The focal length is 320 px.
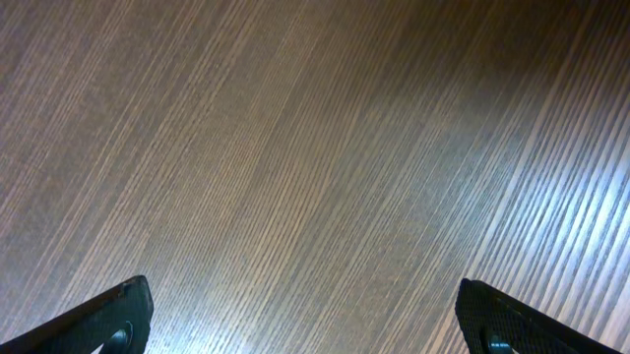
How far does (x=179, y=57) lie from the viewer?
0.788 ft

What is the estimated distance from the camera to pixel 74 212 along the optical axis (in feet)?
0.769

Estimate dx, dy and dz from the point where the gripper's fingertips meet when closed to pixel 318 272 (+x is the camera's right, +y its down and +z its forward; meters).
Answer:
(0.005, 0.036, 0.138)

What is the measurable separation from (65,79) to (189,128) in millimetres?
102

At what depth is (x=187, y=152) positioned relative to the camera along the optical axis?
0.237 meters

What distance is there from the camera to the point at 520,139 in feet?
0.781

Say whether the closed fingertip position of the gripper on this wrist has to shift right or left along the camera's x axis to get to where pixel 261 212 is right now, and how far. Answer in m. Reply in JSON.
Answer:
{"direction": "left", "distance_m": 0.037}

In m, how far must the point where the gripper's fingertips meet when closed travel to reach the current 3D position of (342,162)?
0.150

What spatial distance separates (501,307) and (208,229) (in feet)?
0.657

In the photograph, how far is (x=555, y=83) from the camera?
0.788 feet

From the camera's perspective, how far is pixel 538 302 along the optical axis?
232 mm

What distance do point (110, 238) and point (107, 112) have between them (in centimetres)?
9.4

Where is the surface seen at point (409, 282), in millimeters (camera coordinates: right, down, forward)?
(72, 78, 233)

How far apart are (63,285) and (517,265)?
334mm

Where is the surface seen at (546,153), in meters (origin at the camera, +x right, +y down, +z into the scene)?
(0.176, -0.017, 0.237)

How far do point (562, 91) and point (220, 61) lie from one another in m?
0.261

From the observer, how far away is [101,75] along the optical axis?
0.785 feet

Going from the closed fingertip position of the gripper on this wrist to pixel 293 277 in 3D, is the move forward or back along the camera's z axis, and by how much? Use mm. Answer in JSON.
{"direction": "forward", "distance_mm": 138}

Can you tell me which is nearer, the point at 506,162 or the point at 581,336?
the point at 581,336

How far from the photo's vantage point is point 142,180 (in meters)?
0.236

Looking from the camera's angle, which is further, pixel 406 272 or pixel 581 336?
pixel 406 272

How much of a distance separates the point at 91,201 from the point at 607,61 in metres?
0.403

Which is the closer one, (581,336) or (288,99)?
(581,336)

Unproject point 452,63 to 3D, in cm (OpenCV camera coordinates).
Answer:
(10.6, -8.5, 24.1)

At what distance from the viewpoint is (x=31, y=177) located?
23.6 cm
